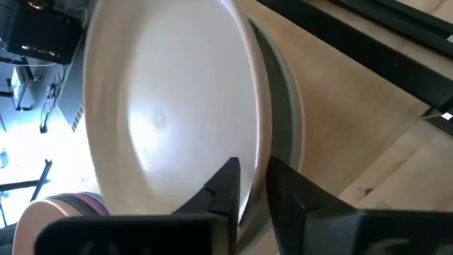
What would it take, sideways and vertically, for the arm to point at the cream plate at [178, 116]? [cm] A rough figure will do. -> In the wrist camera view, aligning the jaws with the cream plate at [178, 116] takes a move of 5 centimeters to the left and 1 centimeter up.
Would the cream plate at [178, 116] remain out ahead of the end effector after it moves 10 centimeters forward? -> nope
